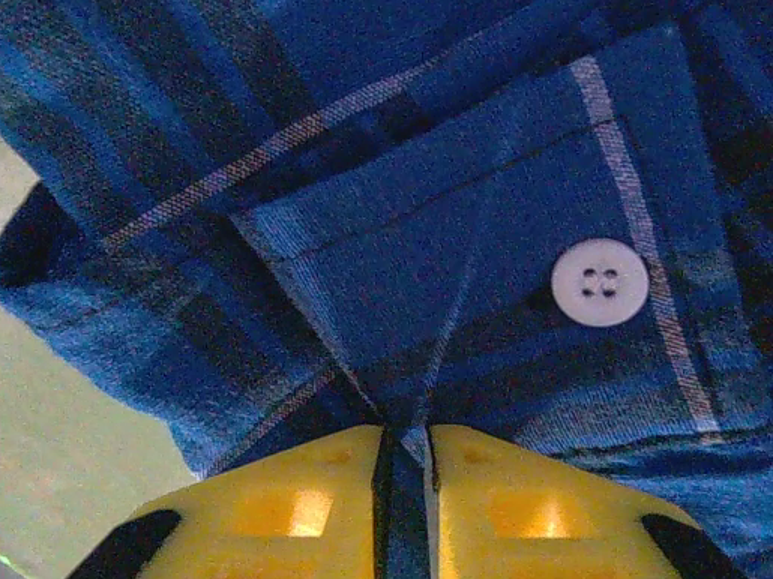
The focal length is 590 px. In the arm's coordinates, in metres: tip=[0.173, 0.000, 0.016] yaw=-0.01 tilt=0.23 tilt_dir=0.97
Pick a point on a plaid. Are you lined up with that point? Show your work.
Plaid: pixel (321, 117)
Where the gripper would land: (407, 417)
Offset right in the picture ~ -0.011 m
Offset up in the picture ~ 0.049 m
Picture right, in the arm's axes = (cos(yaw), sin(yaw)) = (cos(-0.01), sin(-0.01)) = (1.000, -0.010)
Picture up, in the arm's axes = (-sin(yaw), cos(yaw)) = (0.010, 1.000)
Move = offset right * picture right + offset up * picture up = -0.011 * (1.000, -0.010) + 0.049 * (0.010, 1.000) = (-0.011, 0.049) m
New position = tip + move = (0.173, 0.000) + (-0.011, 0.049) = (0.162, 0.049) m
Length of the move = sqrt((-0.011)**2 + 0.049**2) = 0.050 m
Lined up (within 0.02 m)? 0.050 >= 0.02, so no
